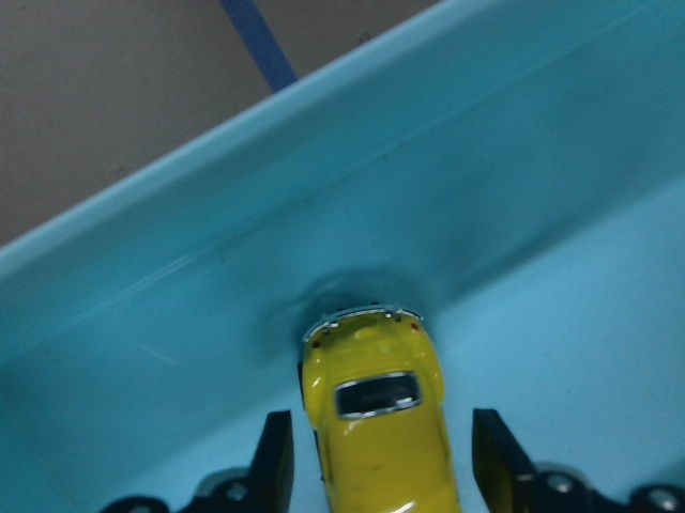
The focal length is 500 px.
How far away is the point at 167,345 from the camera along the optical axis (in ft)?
0.58

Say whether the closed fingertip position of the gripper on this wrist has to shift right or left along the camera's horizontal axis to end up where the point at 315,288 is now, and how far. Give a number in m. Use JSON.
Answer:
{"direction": "left", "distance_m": 0.022}

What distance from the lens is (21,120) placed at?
0.568 ft

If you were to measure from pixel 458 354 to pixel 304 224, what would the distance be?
0.07 metres

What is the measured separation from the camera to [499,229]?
179 millimetres

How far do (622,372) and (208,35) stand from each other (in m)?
0.19

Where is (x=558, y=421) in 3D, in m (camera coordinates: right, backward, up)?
(0.080, -0.186, -0.062)

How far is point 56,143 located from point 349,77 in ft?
0.46

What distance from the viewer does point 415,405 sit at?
0.15 meters

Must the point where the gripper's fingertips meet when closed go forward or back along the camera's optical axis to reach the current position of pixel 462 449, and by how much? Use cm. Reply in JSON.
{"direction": "forward", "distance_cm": 2.6}

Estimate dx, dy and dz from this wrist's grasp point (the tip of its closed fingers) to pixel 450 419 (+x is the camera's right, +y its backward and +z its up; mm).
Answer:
(27, -25, -3)

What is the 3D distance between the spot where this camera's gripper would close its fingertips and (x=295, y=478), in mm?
47

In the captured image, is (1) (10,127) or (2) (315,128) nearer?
(2) (315,128)

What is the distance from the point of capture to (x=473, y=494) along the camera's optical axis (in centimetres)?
18.8

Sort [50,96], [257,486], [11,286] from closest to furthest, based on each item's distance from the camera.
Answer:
[11,286]
[257,486]
[50,96]

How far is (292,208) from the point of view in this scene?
0.17 metres

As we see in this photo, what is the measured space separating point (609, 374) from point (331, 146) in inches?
5.38

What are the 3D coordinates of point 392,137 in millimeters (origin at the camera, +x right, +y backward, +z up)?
(16, -171, 41)

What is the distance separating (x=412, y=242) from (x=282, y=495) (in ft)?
0.31

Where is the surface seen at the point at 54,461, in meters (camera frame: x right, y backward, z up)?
(-0.106, -0.181, -0.075)

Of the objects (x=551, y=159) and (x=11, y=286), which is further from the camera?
(x=551, y=159)

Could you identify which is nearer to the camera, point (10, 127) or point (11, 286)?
point (11, 286)

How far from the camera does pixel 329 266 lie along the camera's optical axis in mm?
178

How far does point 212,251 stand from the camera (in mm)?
176

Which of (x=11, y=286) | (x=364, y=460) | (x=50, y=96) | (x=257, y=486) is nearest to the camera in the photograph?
(x=11, y=286)

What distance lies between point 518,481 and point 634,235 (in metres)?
0.11

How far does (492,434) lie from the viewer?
0.434 feet
